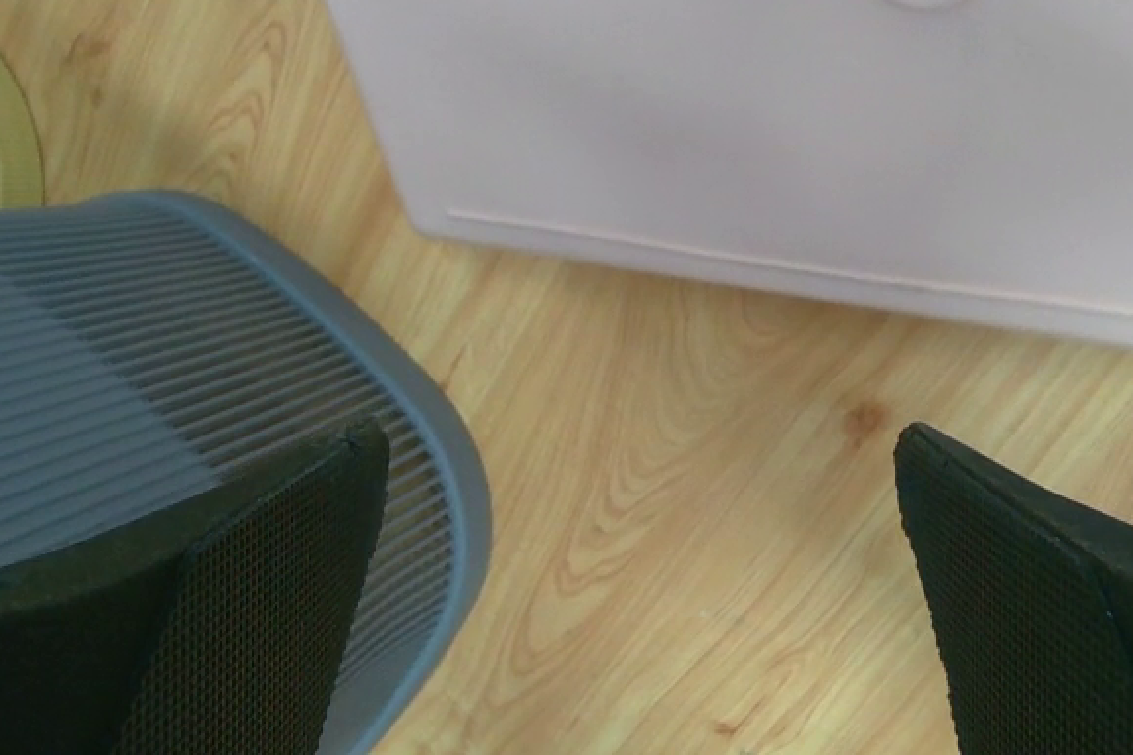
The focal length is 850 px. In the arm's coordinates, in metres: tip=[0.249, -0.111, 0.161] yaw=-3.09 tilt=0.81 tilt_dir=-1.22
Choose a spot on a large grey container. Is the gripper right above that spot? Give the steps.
Large grey container: pixel (61, 356)
Spot straight below the gripper: (776, 335)
Offset right in the image ≈ -0.181 m
Offset up in the image ≈ -0.002 m
Image right, in the arm's axes = (cos(yaw), sin(yaw)) = (cos(-3.09), sin(-3.09)) = (-0.999, -0.052)
Image up, in the arm's axes = (-sin(yaw), cos(yaw)) = (0.052, -0.999)
Move = offset right × image right + offset up × image up = -0.181 × (-0.999, -0.052) + (-0.002) × (0.052, -0.999) = (0.181, 0.011) m
Goal = tip + move = (0.249, -0.111) + (0.181, 0.011) = (0.430, -0.100) m
Length of the move = √(0.181² + 0.011²) = 0.181 m
Lined up (within 0.02 m)? 0.181 ≥ 0.02, so no
